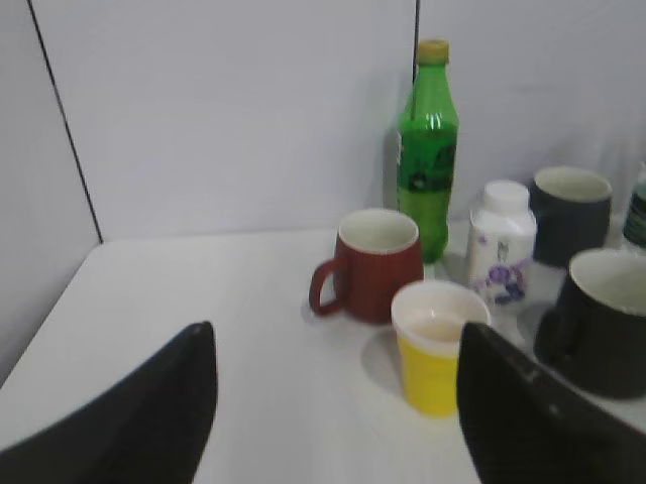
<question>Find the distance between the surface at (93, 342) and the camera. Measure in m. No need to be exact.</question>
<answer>Close to 0.49 m.</answer>
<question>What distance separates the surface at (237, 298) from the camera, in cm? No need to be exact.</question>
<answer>I'd say 53 cm.</answer>
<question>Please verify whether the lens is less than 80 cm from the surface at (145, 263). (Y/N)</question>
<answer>Y</answer>
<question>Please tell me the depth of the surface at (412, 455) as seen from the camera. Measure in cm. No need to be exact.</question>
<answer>I'd estimate 36 cm.</answer>
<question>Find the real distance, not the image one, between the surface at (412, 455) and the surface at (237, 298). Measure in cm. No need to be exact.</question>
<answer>Just about 25 cm.</answer>
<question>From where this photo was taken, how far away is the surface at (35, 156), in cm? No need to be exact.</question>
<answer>Somewhere near 53 cm.</answer>
